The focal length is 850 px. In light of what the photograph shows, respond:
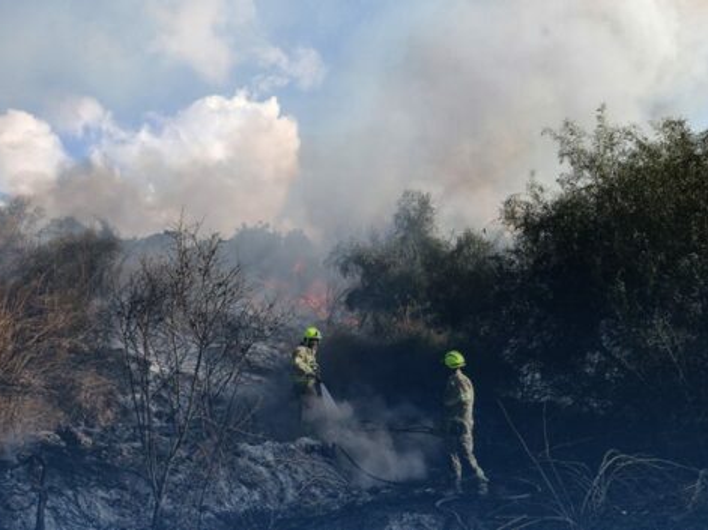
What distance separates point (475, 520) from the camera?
10.3m

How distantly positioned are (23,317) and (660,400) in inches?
373

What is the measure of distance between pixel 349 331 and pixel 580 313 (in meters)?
7.06

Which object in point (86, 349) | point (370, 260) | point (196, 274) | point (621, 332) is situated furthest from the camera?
point (370, 260)

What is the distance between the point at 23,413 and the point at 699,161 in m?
9.82

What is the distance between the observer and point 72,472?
38.3ft

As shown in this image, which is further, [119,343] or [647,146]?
[119,343]

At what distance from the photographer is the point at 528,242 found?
43.3 feet

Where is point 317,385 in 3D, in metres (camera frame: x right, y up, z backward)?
(-0.56, -1.89, -13.42)

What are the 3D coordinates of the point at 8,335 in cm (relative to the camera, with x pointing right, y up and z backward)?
(-429, -88, -1100)

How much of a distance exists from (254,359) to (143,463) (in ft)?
17.1

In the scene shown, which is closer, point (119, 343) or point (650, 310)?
point (650, 310)

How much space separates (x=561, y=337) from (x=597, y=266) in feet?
5.18

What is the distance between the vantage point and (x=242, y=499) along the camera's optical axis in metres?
11.4

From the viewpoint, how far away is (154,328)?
1088 centimetres

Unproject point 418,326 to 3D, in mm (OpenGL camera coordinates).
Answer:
(1299, -1234, -16874)

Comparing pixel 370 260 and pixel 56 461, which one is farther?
pixel 370 260

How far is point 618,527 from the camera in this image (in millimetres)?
9560

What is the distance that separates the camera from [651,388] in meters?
11.9

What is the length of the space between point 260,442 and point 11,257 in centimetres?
863

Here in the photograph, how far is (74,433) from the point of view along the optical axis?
12431mm

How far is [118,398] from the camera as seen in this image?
13806mm

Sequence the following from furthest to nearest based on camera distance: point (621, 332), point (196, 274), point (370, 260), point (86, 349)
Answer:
point (370, 260) > point (86, 349) > point (621, 332) > point (196, 274)
